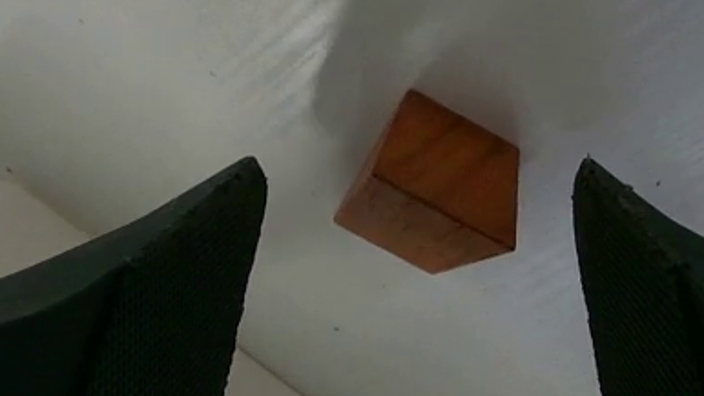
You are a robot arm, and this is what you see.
Input: 5 centimeters wide hole, the block at x=433, y=194 pass or not
Output: yes
